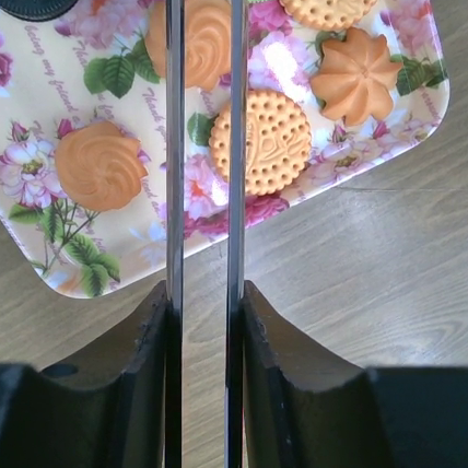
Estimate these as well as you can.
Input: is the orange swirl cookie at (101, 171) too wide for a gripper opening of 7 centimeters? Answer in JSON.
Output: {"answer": false}
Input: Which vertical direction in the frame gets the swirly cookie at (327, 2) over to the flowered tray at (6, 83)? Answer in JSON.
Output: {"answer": "down"}
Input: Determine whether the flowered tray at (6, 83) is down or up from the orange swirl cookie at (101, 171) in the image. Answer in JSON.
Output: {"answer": "up"}
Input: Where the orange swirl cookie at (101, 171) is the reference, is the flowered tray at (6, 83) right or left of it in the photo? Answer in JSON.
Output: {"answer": "left"}
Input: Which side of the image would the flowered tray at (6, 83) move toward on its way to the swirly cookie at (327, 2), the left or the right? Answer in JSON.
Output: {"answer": "right"}
